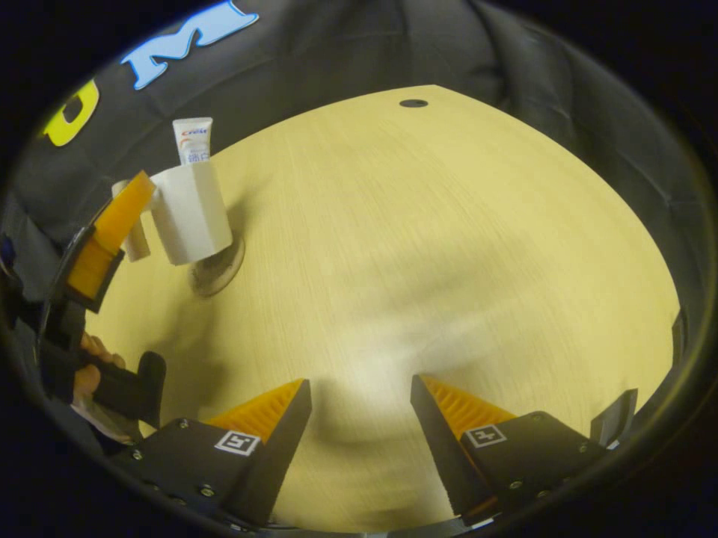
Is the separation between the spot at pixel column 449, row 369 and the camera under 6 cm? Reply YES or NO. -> NO
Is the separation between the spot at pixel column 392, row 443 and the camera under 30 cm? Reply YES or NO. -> YES
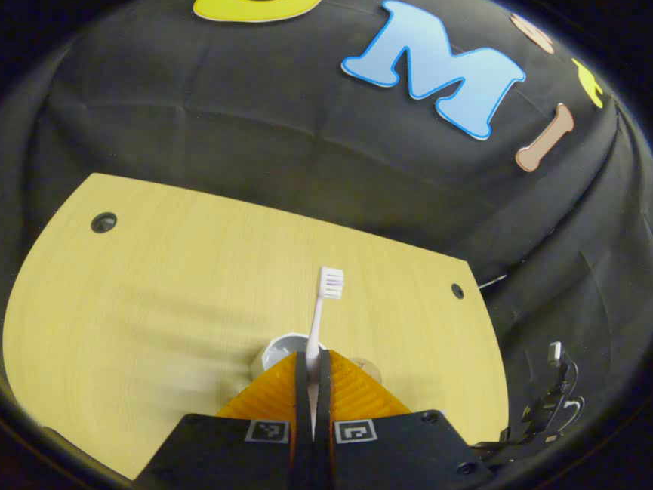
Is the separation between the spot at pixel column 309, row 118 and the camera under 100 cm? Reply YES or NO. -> YES
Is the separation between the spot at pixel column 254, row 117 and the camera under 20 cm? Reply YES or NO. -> NO
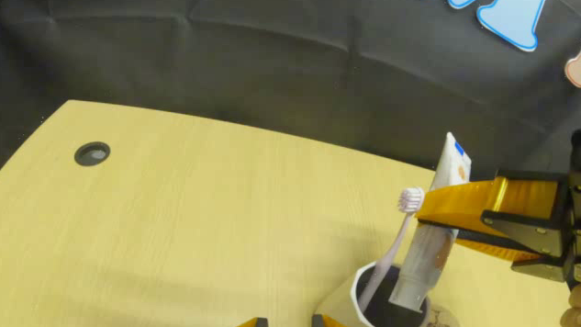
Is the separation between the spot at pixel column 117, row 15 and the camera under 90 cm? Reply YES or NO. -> YES
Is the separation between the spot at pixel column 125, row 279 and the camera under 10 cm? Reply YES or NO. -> NO
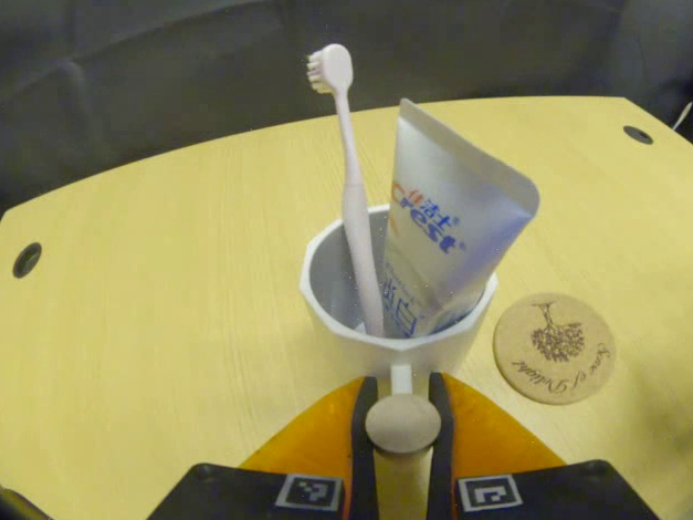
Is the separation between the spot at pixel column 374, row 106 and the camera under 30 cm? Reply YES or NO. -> NO
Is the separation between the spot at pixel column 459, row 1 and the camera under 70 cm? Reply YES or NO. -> YES
